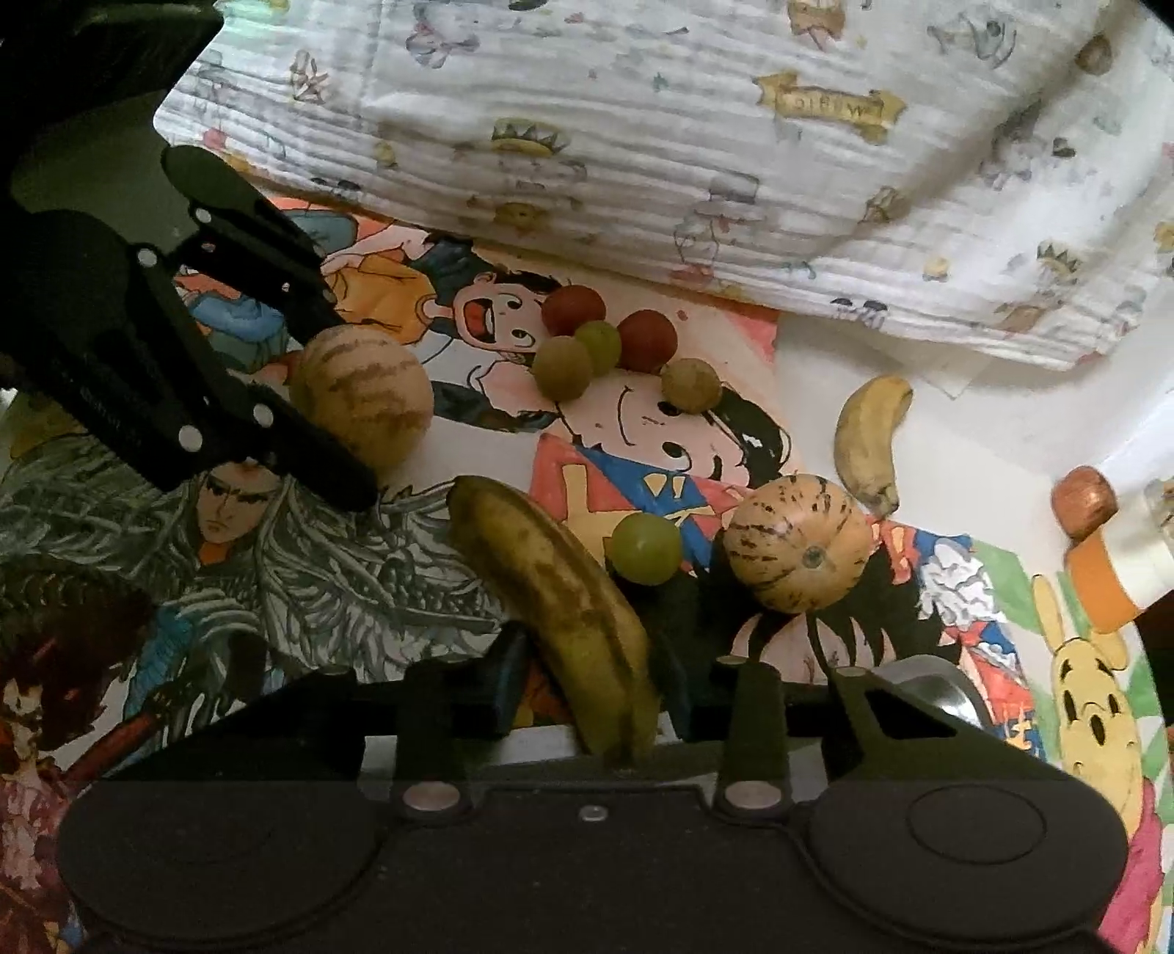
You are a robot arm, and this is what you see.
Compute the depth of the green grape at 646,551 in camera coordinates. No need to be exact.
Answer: roughly 19 cm
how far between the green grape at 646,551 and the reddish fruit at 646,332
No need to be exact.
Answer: roughly 12 cm
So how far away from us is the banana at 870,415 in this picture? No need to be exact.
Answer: roughly 27 cm
